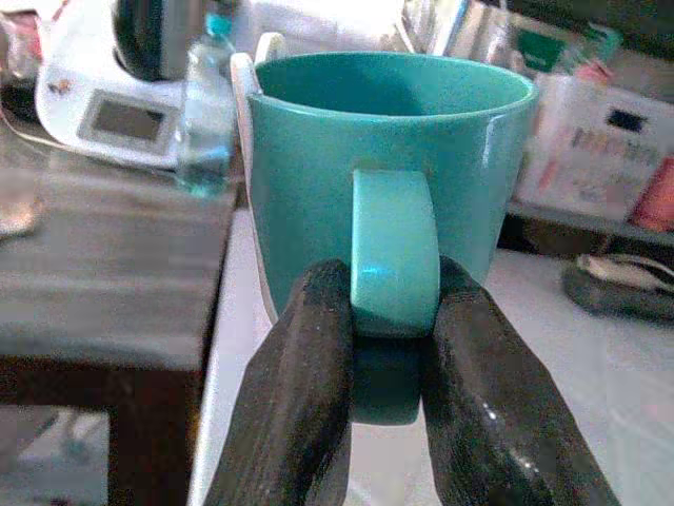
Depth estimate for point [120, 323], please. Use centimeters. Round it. About 31 centimeters.
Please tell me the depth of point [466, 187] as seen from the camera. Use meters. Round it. About 0.10 meters.
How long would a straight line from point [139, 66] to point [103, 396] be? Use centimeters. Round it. About 52 centimeters.
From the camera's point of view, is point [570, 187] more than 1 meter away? No.
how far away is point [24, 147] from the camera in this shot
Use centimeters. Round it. About 62 centimeters.
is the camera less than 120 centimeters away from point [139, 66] Yes.
